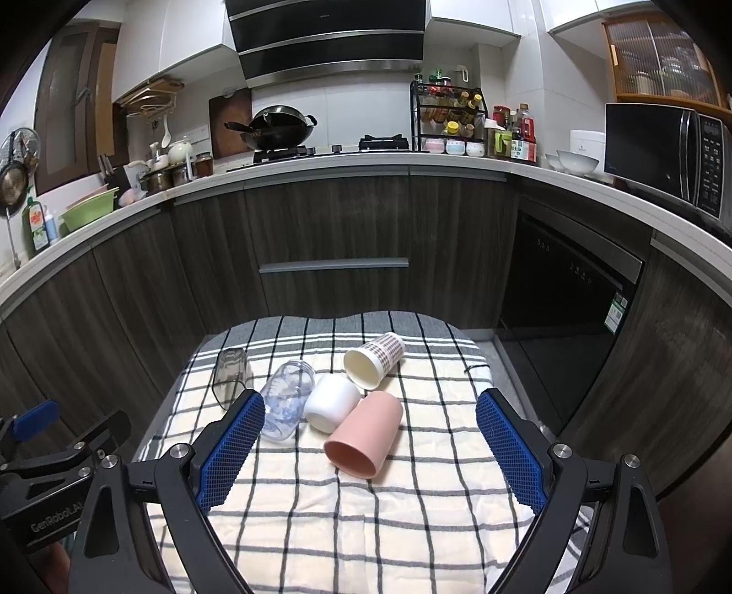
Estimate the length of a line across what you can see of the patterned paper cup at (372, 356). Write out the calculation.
True size ≈ 5.9 cm
Opposite edges: (360, 346), (389, 369)
Size in the image = √((389 − 360)² + (369 − 346)²) = 37 px
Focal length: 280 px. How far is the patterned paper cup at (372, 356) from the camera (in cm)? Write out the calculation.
Distance from the camera = focal length × true size ÷ size in the image = 280 × 5.9 ÷ 37 = 44.6 cm
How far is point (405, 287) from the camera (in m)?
1.106
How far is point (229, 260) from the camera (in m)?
1.048
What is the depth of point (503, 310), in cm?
108.3
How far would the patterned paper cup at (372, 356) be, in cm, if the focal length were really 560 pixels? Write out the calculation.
Distance from the camera = focal length × true size ÷ size in the image = 560 × 5.9 ÷ 37 = 89.3 cm
